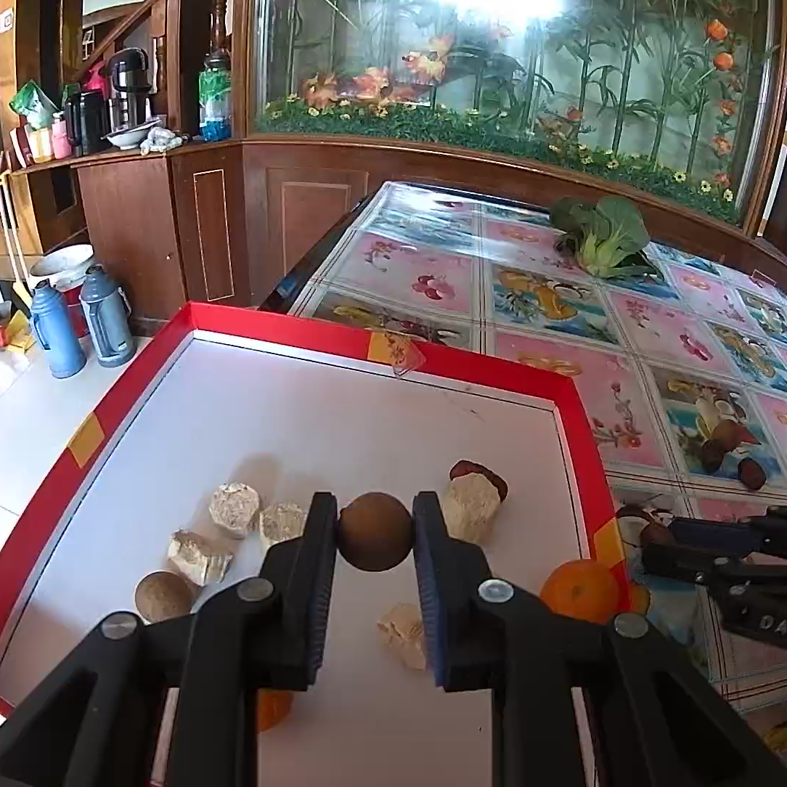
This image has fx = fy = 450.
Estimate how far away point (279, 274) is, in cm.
151.2
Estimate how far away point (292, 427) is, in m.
0.242
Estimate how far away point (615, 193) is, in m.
1.130
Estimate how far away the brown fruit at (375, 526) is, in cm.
11.4
